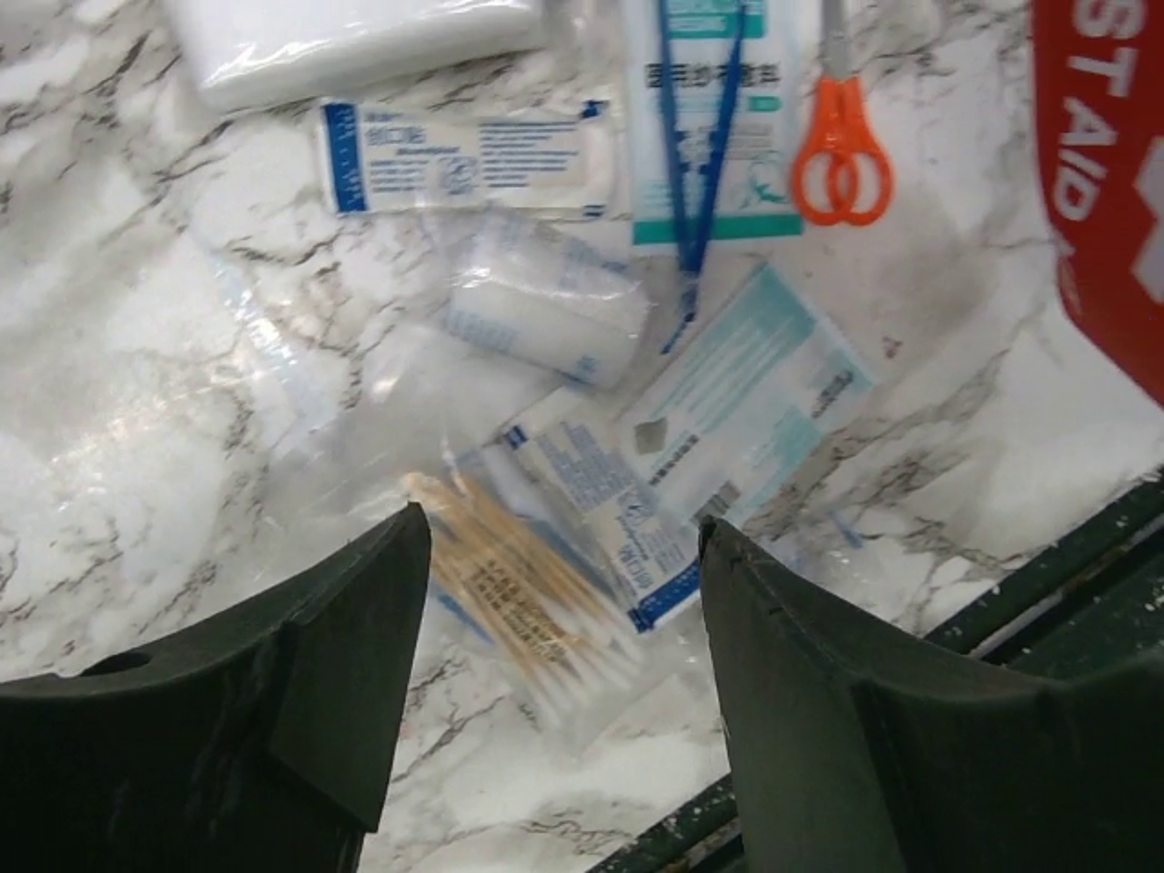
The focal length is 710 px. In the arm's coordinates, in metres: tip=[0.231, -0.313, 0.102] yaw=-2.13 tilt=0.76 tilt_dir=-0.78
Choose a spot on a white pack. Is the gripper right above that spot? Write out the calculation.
White pack: at (390, 162)
Where the gripper would land: (514, 469)
Offset right in the picture ≈ -0.034 m
Offset up in the picture ≈ 0.092 m
Picture right, in the arm's axes = (cos(yaw), sin(yaw)) = (cos(-2.13), sin(-2.13)) = (-0.531, -0.848)
Picture up, in the arm's axes = (-sin(yaw), cos(yaw)) = (0.848, -0.531)
Move = offset right · picture right + offset up · picture up = -0.034 · (-0.531, -0.848) + 0.092 · (0.848, -0.531) = (0.096, -0.020) m
New position = tip + move = (0.231, -0.313) + (0.096, -0.020) = (0.327, -0.333) m
Distance to move = √(0.096² + (-0.020)²) = 0.098 m
Lined up (within 0.02 m)? 0.098 ≥ 0.02, so no
